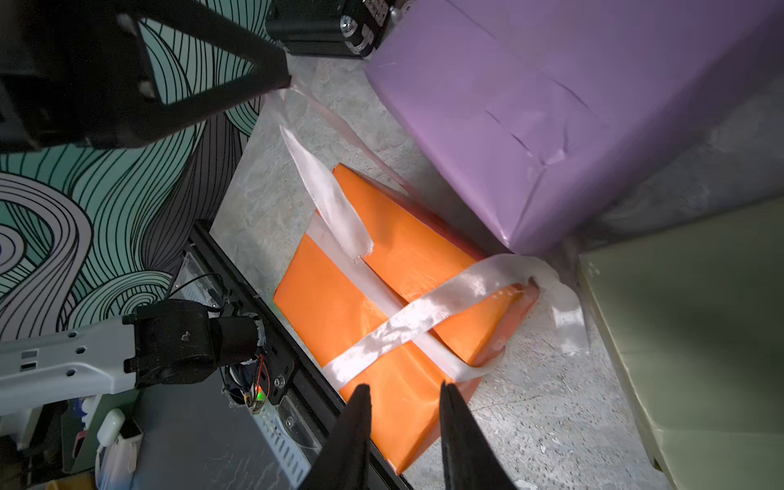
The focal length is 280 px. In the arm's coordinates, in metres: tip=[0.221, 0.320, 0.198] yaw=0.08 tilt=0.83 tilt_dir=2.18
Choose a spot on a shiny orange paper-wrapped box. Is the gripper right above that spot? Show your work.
Shiny orange paper-wrapped box: at (420, 254)
Going straight down, the gripper lands at: (467, 361)
Error right in the picture ≈ -0.026 m
Error up in the picture ≈ 0.063 m
Picture right, in the arm's axes = (cos(yaw), sin(yaw)) = (cos(0.08), sin(0.08)) = (0.997, 0.080)
Picture up, in the arm's axes = (-sin(yaw), cos(yaw)) = (-0.080, 0.997)
Move = error right × picture right + error up × picture up = -0.026 × (0.997, 0.080) + 0.063 × (-0.080, 0.997) = (-0.031, 0.061) m
Target = tip + move = (0.221, 0.320) + (-0.031, 0.061) = (0.190, 0.381) m
Length of the move = √((-0.031)² + 0.061²) = 0.068 m
Lined up (within 0.02 m)? 0.068 ≥ 0.02, so no
